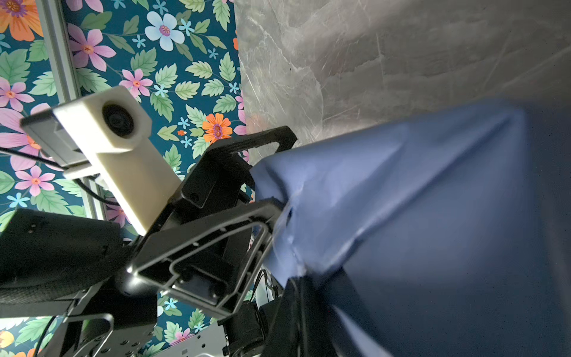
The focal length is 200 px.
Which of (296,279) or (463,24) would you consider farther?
(463,24)

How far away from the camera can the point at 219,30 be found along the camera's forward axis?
23.87 inches

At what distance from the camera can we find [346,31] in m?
0.220

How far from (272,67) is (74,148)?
1.134 feet

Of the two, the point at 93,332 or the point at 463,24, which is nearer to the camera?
the point at 463,24

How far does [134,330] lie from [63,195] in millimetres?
536

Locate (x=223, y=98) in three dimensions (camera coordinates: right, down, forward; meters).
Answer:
(-0.242, -0.226, 0.641)

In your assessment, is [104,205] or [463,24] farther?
[104,205]

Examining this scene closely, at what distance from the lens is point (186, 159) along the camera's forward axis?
61.5cm

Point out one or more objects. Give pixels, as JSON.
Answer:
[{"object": "folded paper", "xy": [401, 201]}]

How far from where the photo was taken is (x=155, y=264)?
3.98 inches

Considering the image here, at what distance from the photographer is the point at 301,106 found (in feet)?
1.052

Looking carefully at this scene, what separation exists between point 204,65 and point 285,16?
38.4 cm

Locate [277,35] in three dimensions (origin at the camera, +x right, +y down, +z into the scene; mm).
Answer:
(-39, -232, 359)

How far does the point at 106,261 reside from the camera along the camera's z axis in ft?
0.512

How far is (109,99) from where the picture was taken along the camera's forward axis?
0.113 metres

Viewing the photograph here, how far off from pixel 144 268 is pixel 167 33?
668 mm

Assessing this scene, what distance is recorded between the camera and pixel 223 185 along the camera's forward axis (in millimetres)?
182
